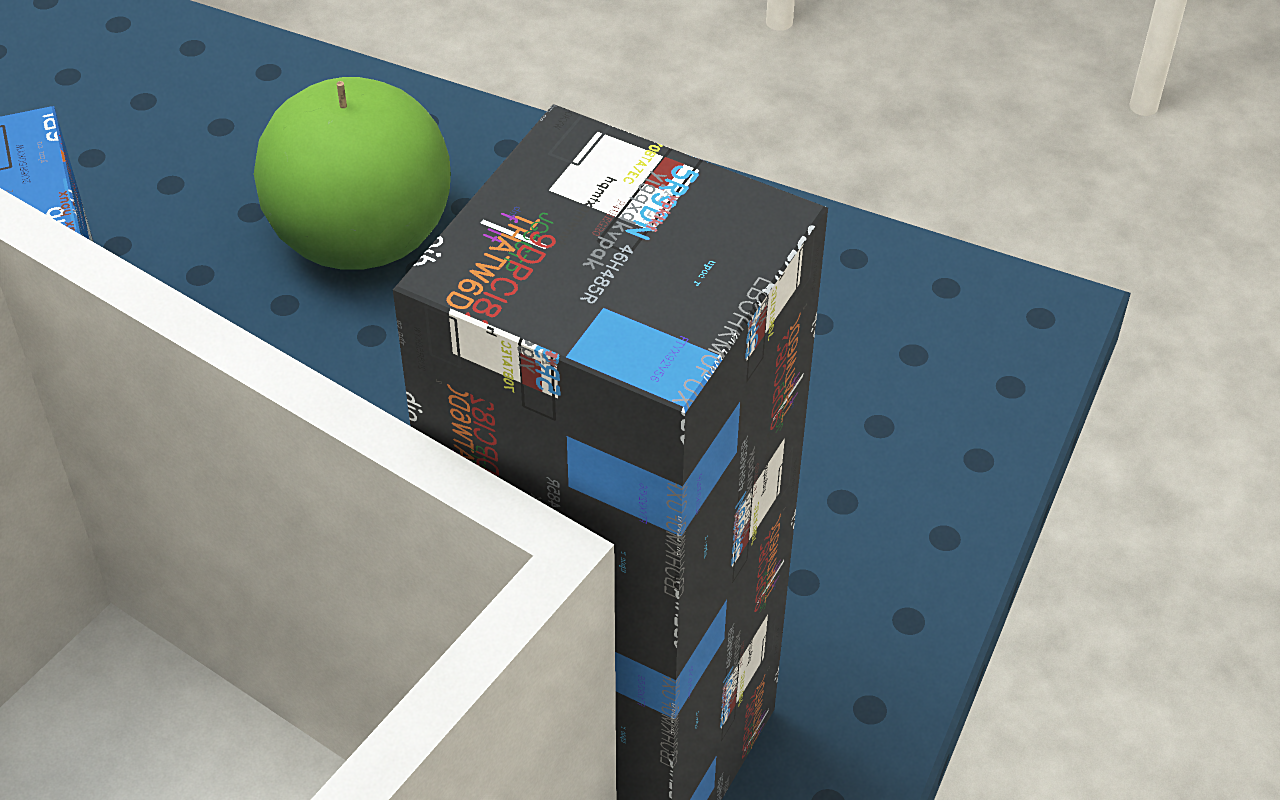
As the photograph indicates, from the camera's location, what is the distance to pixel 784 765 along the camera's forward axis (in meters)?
0.598

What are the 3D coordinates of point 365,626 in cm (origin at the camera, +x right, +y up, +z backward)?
(-7.1, -5.9, -52.1)

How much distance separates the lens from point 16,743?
59.8 cm

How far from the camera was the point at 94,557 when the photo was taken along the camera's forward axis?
612mm

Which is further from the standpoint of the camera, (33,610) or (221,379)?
(33,610)

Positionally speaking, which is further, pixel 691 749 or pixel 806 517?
pixel 806 517

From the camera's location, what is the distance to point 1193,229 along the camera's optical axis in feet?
6.184

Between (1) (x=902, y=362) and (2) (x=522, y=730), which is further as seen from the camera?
(1) (x=902, y=362)

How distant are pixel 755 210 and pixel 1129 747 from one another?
1.177m

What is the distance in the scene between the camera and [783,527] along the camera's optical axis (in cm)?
52.7

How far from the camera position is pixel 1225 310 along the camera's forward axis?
1.818 meters

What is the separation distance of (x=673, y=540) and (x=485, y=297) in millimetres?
68

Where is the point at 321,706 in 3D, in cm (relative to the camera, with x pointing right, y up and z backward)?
(-9.2, -8.9, -57.8)

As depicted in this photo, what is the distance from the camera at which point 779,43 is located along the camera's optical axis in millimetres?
2055

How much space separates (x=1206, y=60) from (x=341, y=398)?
1.737 metres

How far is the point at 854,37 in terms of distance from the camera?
2.062m

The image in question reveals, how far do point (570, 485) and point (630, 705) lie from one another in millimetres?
83

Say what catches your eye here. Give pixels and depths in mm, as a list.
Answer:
- box [638, 408]: 415 mm
